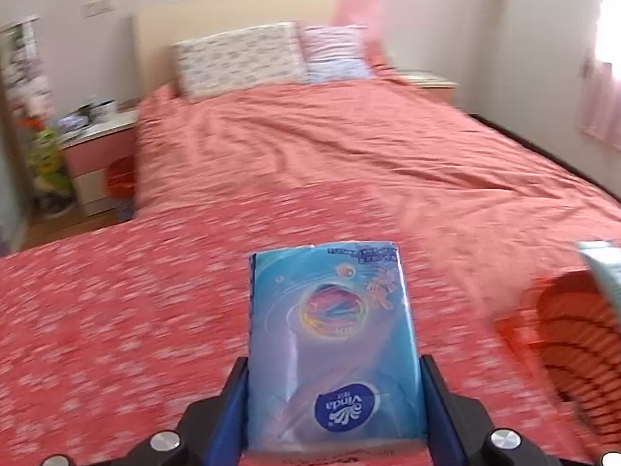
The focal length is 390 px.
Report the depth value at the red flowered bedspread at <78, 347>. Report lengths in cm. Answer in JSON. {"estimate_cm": 29.6}
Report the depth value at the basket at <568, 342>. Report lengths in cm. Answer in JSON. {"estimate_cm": 47.5}
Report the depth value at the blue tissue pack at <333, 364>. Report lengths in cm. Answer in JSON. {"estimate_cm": 10.8}
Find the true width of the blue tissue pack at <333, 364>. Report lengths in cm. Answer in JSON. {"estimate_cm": 4.9}
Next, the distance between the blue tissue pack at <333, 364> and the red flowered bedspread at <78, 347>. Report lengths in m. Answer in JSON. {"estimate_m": 0.305}
